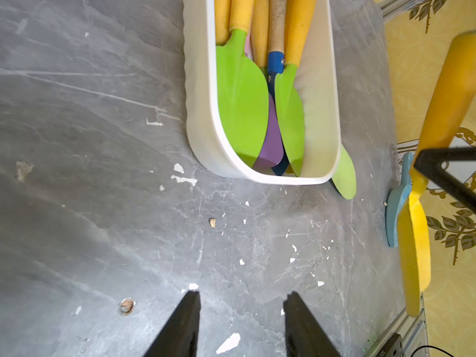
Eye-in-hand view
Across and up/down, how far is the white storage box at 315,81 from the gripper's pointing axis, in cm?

right by 9.2, then up by 7.2

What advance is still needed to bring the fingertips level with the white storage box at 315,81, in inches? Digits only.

8.4

